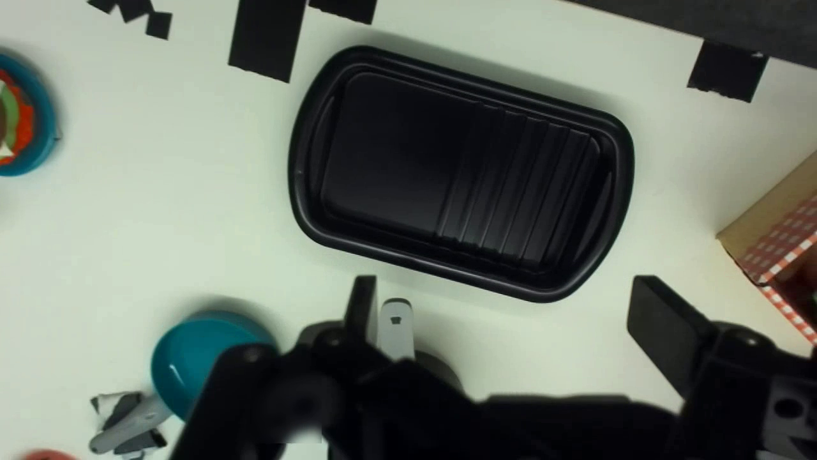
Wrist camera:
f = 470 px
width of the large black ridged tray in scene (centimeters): 15.1
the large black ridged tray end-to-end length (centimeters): 25.5
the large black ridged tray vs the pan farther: pan
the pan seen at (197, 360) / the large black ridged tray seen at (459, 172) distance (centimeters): 29.8
